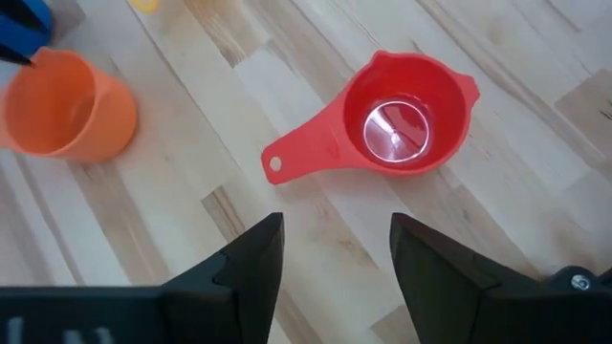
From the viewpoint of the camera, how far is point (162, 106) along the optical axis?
11.06 inches

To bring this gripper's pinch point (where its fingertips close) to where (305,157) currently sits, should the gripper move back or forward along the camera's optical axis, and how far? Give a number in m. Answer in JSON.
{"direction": "forward", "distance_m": 0.101}

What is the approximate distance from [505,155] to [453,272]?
19.9 cm

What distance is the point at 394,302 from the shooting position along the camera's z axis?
0.737 ft

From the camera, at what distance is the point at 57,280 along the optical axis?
0.892 ft

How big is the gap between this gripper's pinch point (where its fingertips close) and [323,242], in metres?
0.135

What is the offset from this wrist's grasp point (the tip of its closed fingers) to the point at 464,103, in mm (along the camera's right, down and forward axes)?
(83, -62, 80)

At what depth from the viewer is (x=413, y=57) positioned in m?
0.199

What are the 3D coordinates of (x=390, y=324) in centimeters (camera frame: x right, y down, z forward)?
(5.8, 10.8, 22.3)

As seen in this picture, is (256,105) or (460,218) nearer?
(460,218)

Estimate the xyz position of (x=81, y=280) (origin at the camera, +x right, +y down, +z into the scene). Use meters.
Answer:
(-0.199, 0.092, 0.268)

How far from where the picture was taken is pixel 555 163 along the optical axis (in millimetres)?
220

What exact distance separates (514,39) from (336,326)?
10.16 inches

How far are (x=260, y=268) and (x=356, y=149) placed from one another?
0.447 ft

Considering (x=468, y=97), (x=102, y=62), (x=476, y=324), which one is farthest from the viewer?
(x=102, y=62)

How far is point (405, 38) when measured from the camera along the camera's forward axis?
253 millimetres

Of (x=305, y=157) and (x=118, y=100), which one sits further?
(x=118, y=100)

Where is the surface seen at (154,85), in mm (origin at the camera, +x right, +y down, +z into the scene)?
(-144, -83, 285)

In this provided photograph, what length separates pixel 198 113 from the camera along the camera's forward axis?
0.274 metres

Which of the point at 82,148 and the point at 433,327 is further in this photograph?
the point at 82,148

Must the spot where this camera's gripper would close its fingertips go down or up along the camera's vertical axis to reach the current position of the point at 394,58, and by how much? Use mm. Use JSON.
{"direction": "up", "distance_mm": 94}

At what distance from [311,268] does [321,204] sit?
0.165ft

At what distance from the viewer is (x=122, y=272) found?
0.863ft

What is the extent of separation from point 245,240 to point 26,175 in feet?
1.089

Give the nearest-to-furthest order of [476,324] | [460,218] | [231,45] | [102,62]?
1. [476,324]
2. [460,218]
3. [231,45]
4. [102,62]

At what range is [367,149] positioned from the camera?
235 mm
